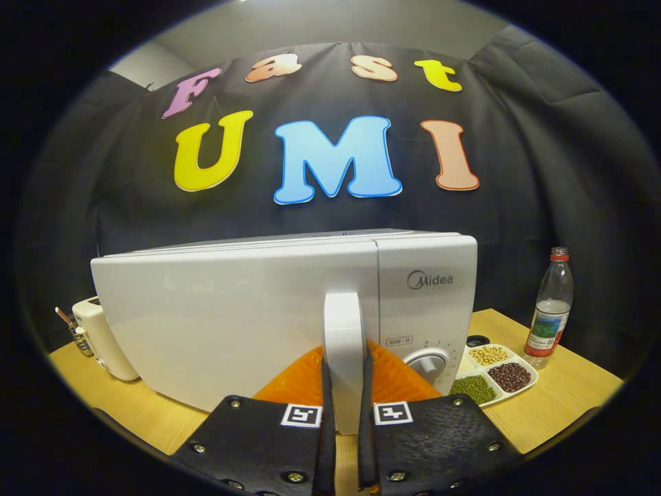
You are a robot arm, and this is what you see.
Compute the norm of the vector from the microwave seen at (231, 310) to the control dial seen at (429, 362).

5.2 inches

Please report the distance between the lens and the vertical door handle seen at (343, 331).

4.2 inches

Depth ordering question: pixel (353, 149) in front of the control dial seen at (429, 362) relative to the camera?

no

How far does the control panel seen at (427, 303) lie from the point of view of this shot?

4.7 inches

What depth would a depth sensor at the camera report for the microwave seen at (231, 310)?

5.0 inches

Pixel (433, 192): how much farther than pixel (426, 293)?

17.0 inches

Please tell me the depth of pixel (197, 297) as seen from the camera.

5.1 inches

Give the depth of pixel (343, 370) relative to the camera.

4.0 inches

